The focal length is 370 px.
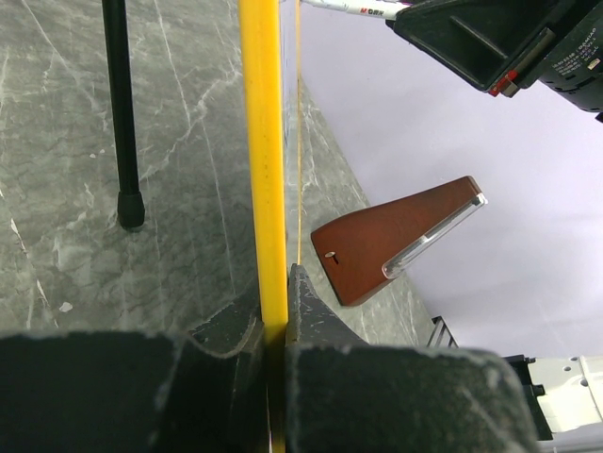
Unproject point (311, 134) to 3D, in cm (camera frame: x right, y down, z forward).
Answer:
(2.0, -16.8, 65.8)

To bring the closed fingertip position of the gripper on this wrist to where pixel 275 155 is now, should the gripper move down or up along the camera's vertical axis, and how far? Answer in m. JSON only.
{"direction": "up", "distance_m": 0.031}

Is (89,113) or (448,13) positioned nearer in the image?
(448,13)

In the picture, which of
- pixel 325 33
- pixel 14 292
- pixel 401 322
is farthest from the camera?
pixel 325 33

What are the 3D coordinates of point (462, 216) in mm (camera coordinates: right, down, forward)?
(177, -13, 401)

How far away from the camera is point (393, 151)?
0.727m

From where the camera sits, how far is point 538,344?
66.2cm

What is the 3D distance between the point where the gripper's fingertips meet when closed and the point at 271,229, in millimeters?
80

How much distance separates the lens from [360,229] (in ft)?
1.465

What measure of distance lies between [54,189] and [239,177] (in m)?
0.201

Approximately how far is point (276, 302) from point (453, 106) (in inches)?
27.05

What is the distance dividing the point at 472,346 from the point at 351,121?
1.670 ft

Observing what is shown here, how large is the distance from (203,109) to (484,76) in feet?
0.975

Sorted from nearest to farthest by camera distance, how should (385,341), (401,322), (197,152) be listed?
(197,152)
(385,341)
(401,322)

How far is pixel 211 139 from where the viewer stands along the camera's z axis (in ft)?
1.347

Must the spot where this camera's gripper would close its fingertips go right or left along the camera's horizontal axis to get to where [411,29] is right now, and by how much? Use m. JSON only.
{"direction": "right", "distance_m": 0.076}

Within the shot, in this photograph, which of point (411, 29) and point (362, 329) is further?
point (362, 329)

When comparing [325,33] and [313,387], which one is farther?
[325,33]

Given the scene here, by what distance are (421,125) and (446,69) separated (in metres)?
0.104

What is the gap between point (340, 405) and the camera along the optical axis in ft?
0.100

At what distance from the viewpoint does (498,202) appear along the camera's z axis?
655 millimetres

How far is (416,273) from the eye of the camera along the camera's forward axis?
2.433 feet

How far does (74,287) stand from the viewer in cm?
22.6

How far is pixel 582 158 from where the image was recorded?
588 mm

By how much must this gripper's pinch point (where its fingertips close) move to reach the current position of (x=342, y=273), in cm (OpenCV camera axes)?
(5.8, 3.7, 30.7)

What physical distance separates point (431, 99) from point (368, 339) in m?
0.459

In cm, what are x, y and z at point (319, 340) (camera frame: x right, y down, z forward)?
(0.4, 2.3, 7.6)
